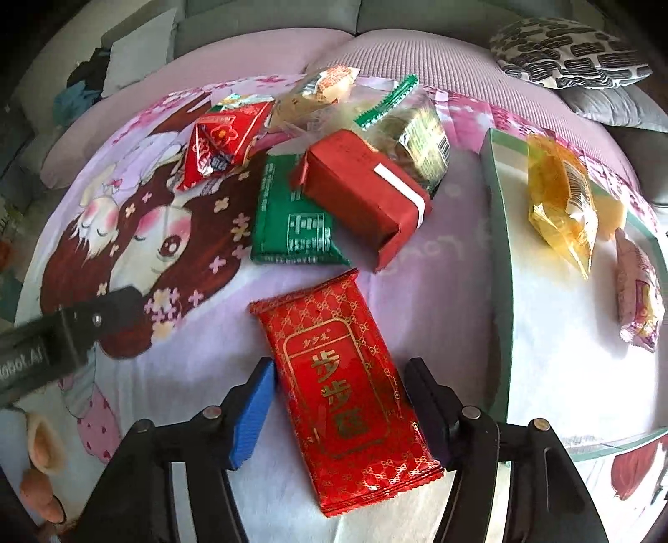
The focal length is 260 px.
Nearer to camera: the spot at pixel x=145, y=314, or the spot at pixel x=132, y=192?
the spot at pixel x=145, y=314
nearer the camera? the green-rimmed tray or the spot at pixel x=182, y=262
the green-rimmed tray
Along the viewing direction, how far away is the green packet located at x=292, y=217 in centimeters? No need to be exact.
around 13 cm
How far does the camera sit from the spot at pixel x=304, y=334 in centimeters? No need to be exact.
around 12 cm
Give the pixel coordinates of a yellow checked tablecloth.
I don't see a yellow checked tablecloth.
